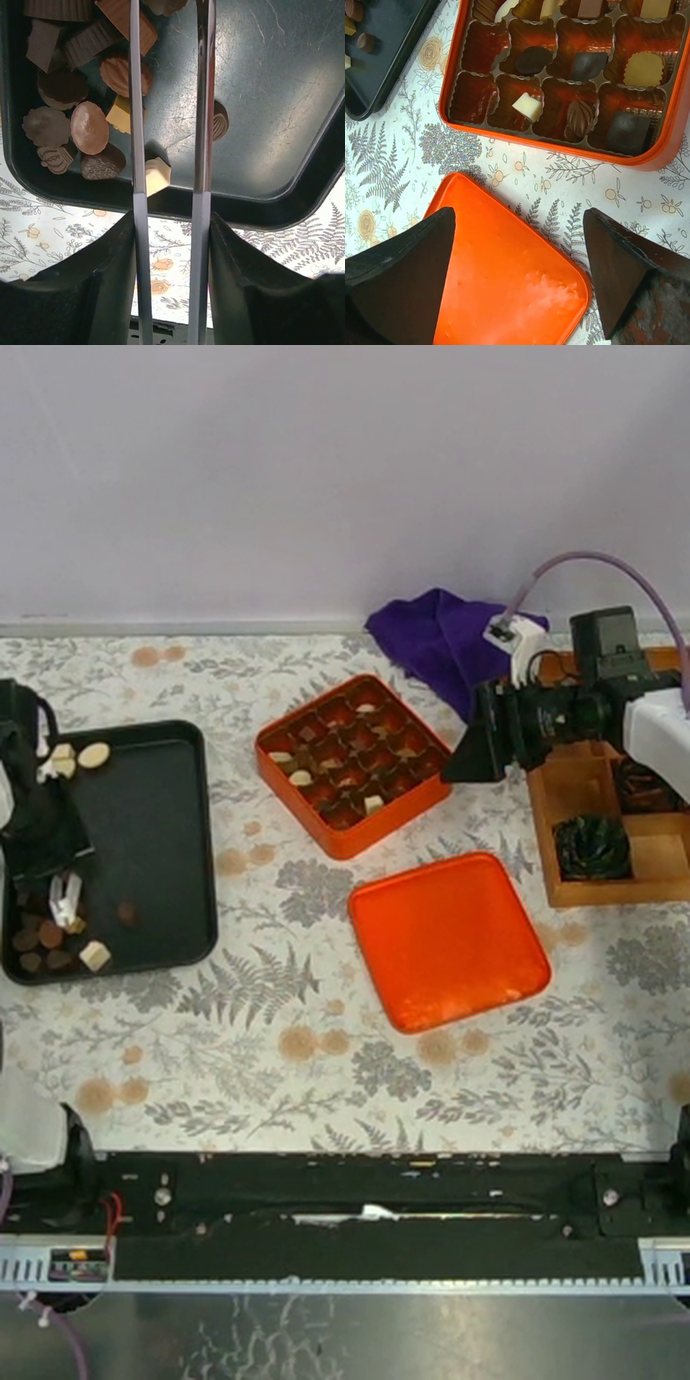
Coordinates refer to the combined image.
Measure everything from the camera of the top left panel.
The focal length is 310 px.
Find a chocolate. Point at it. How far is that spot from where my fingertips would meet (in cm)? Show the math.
Where the fingertips would meet: pixel (172, 214), depth ~ 14.9 cm
Chocolate: pixel (86, 130), depth ~ 20.4 cm
Forward = object depth - fingertip depth = 20.4 - 14.9 = 5.5 cm
Right of the fingertips ~ -5.8 cm
Down from the fingertips ~ -4.9 cm
Total distance = sqrt(forward**2 + right**2 + down**2) = sqrt(5.5**2 + (-5.8)**2 + (-4.9)**2) = 9.4 cm
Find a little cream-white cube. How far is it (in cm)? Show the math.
Position in the image: (157, 174)
Opposite edges: (158, 156), (158, 191)
Size in pixels = 191 - 156 = 35 px
Real size ~ 2.7 cm
Depth = focal length * real size / size in pixels = 310 * 2.7 / 35 = 23.9 cm
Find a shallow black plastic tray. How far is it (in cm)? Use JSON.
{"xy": [317, 172], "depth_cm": 24.8}
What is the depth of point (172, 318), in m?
0.381
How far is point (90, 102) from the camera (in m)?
0.209
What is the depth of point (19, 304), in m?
0.042
